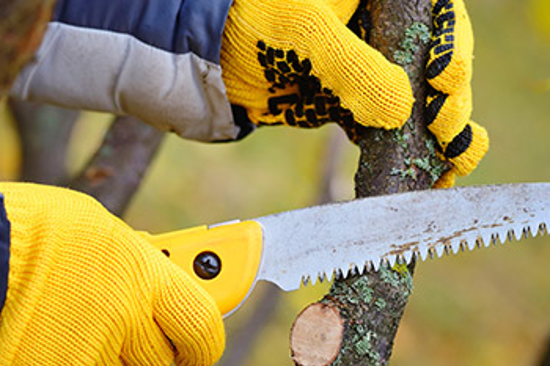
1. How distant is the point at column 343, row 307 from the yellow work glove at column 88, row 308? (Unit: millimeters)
126 millimeters.
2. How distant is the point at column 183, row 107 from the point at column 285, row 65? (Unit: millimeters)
77 millimeters.
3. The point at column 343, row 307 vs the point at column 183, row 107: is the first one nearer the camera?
Yes.
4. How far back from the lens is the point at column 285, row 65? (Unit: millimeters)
695 millimeters.
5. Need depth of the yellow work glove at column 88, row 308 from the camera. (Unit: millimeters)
604 millimeters.
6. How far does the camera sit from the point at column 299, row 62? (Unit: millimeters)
685 millimeters.
